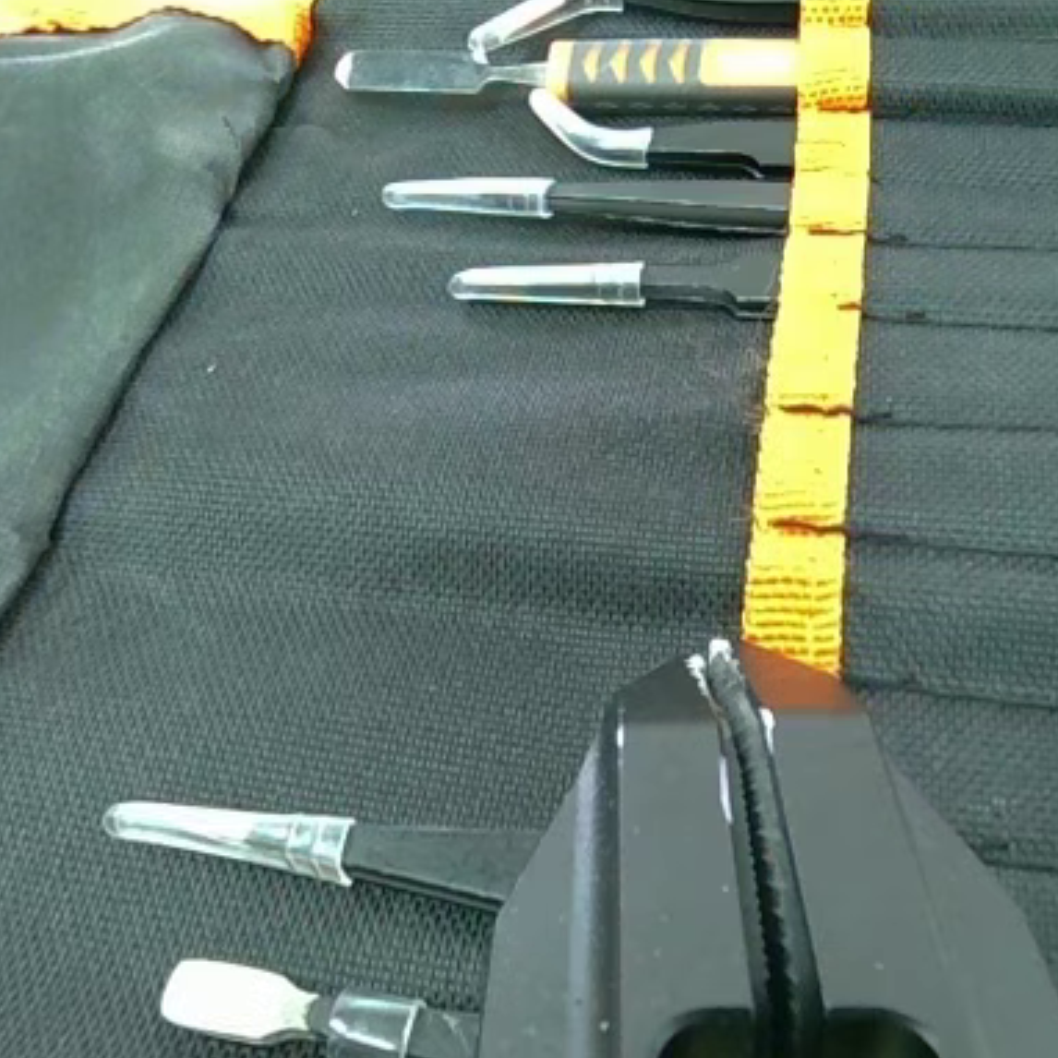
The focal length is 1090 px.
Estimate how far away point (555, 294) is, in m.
0.148
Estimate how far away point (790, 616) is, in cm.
11.5
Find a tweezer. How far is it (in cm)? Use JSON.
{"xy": [707, 206], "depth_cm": 15.3}
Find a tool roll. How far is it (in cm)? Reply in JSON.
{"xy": [142, 488], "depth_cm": 13.4}
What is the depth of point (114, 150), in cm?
16.3
